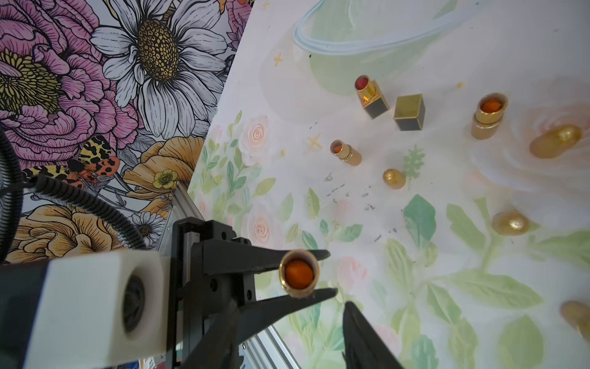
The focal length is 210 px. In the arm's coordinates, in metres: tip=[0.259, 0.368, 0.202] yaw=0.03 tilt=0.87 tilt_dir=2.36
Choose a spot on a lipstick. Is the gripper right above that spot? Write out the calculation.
Lipstick: at (299, 274)
Where the gripper would land: (394, 256)
Error right in the picture ≈ -0.002 m
Error up in the picture ≈ 0.013 m (measured in the arm's xy plane; from this camera angle, the point appears below the landing spot)
Picture right, in the arm's axes = (cos(yaw), sin(yaw)) = (cos(0.03), sin(0.03)) = (1.000, 0.030)
Picture up, in the arm's axes = (-sin(yaw), cos(yaw)) = (-0.030, 1.000)
Move = error right · picture right + error up · picture up = -0.002 · (1.000, 0.030) + 0.013 · (-0.030, 1.000) = (-0.002, 0.013) m
Target = tip + move = (0.259, 0.368) + (-0.002, 0.013) = (0.257, 0.381) m
Distance to move = √((-0.002)² + 0.013²) = 0.013 m
Lined up (within 0.02 m)? 0.013 < 0.02, so yes
